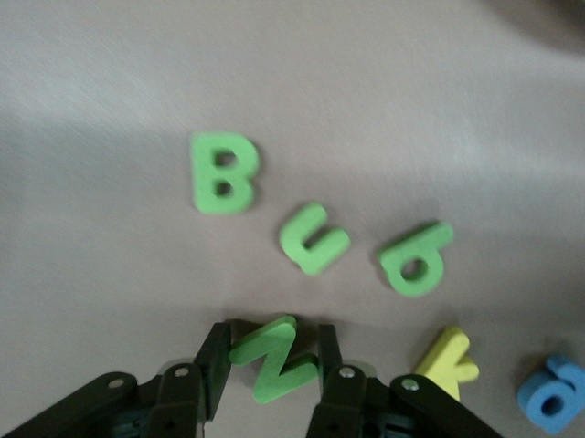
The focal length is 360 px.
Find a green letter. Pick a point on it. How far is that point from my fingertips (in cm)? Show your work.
Where the fingertips would meet: pixel (273, 356), depth ≈ 16.4 cm
Green letter: pixel (224, 191), depth ≈ 14.7 cm
Ahead = object depth - fingertip depth = 14.7 - 16.4 = -1.7 cm
Right of the fingertips ≈ -1.9 cm
Down from the fingertips ≈ -7.5 cm
Total distance = √(ahead² + right² + down²) = √((-1.7)² + (-1.9)² + (-7.5)²) = 7.9 cm
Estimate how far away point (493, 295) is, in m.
0.159
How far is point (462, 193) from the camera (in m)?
0.150
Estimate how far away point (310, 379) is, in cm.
15.4
